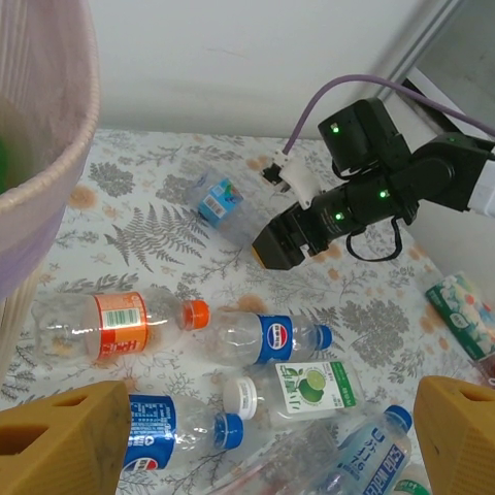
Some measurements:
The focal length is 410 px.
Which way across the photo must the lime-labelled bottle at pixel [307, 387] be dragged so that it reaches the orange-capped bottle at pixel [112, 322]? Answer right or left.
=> left
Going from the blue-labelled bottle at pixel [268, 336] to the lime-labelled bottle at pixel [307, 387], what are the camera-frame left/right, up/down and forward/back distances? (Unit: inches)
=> 1.6 right, 2.1 down, 0.0 forward
